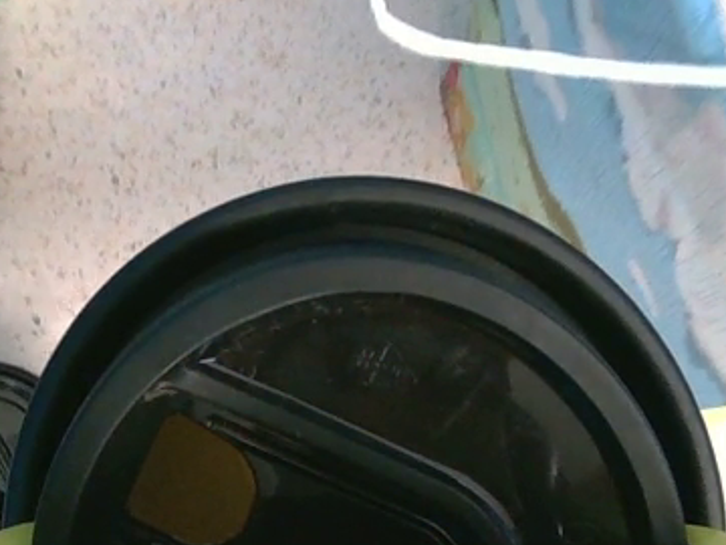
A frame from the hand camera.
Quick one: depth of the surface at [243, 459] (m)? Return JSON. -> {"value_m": 0.082}
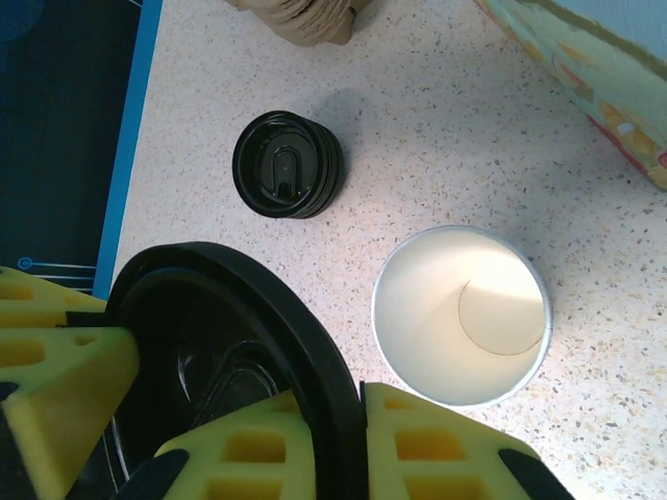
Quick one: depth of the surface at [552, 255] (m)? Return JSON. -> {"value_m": 0.271}
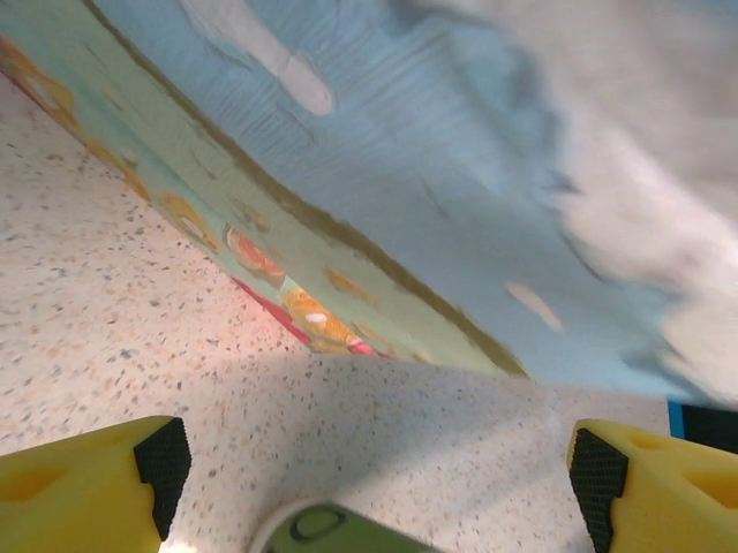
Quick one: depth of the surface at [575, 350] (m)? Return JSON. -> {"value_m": 0.106}
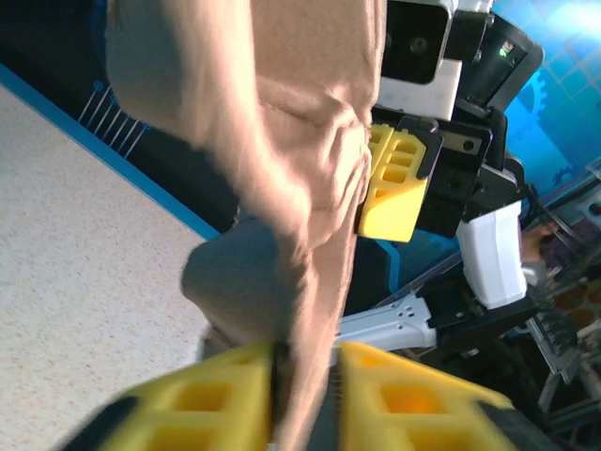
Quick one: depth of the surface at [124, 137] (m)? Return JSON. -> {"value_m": 0.740}
